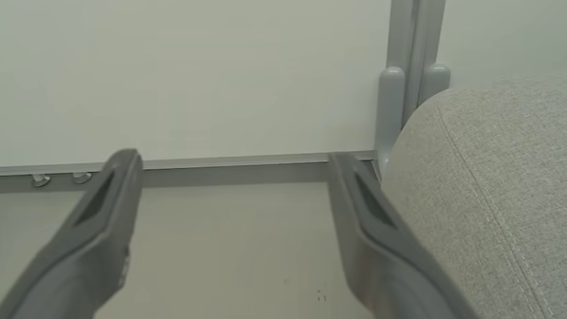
**Question:** Tell me the distance from the camera to the spot at (104, 185).
A. 45 mm B. 93 mm
**Answer:** B. 93 mm

**Question:** How far is the spot at (499, 241) from me, looking through this camera?
A. 158 mm B. 330 mm C. 687 mm
**Answer:** B. 330 mm

**Question:** How far back from the lens is the spot at (253, 268)?
A. 2865 mm B. 723 mm C. 1439 mm D. 5703 mm
**Answer:** B. 723 mm

**Question:** i need the depth for the spot at (352, 85)
A. 2582 mm B. 764 mm C. 1404 mm D. 415 mm
**Answer:** B. 764 mm

**Question:** What's the camera depth reading for the spot at (101, 23)?
A. 678 mm B. 403 mm C. 1141 mm
**Answer:** A. 678 mm

**Question:** Is the spot at (155, 271) nearer than 2000 mm to the camera or not?
A. Yes B. No
**Answer:** A. Yes

**Question:** Tell me the distance from the camera to the spot at (553, 105).
A. 69 mm B. 125 mm C. 227 mm D. 413 mm
**Answer:** D. 413 mm

**Question:** what's the real distance the spot at (101, 23) to the spot at (155, 271)
A. 222 mm B. 396 mm
**Answer:** B. 396 mm

